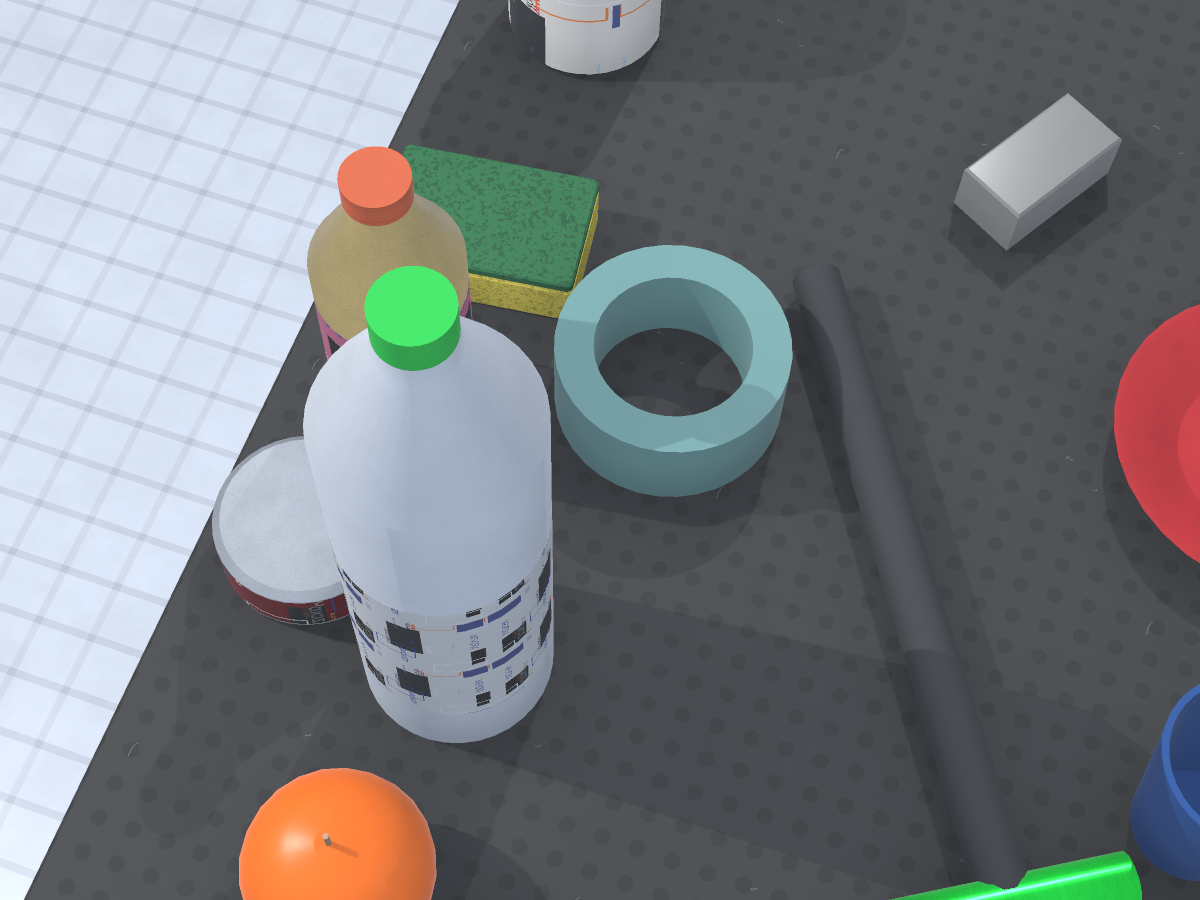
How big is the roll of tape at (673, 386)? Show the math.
Real size ~ 12.3 cm
Endpoints: (673, 245), (673, 496)
Size in the image = 496 - 245 = 251 px
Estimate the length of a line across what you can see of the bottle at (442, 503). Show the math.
Real size ~ 8.6 cm
Endpoints: (321, 506), (551, 502)
Size in the image = sqrt((551 - 321)**2 + (506 - 502)**2) = 230 px
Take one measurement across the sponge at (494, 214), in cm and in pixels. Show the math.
Real size ~ 7.3 cm
Endpoints: (478, 302), (504, 162)
Size in the image = sqrt((504 - 478)**2 + (302 - 162)**2) = 142 px
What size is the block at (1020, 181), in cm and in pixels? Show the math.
Real size ~ 8.3 cm
Endpoints: (972, 219), (1100, 121)
Size in the image = sqrt((1100 - 972)**2 + (219 - 121)**2) = 161 px
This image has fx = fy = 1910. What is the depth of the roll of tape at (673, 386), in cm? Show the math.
Distance = focal length * real size / size in the image = 1910 * 12.3 / 251 = 93.6 cm
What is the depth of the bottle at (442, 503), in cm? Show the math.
Distance = focal length * real size / size in the image = 1910 * 8.6 / 230 = 71.4 cm
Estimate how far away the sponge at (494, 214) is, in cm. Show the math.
Distance = focal length * real size / size in the image = 1910 * 7.3 / 142 = 98.2 cm
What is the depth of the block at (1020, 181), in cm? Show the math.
Distance = focal length * real size / size in the image = 1910 * 8.3 / 161 = 98.5 cm
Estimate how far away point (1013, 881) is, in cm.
81.9
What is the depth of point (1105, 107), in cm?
103.6
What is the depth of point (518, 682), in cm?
82.9
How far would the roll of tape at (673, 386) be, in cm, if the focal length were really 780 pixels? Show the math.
Distance = focal length * real size / size in the image = 780 * 12.3 / 251 = 38.2 cm
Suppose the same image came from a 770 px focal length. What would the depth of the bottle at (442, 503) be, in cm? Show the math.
Distance = focal length * real size / size in the image = 770 * 8.6 / 230 = 28.8 cm
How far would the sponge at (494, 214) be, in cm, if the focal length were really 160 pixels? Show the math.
Distance = focal length * real size / size in the image = 160 * 7.3 / 142 = 8.2 cm
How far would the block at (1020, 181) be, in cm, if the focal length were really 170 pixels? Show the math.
Distance = focal length * real size / size in the image = 170 * 8.3 / 161 = 8.8 cm
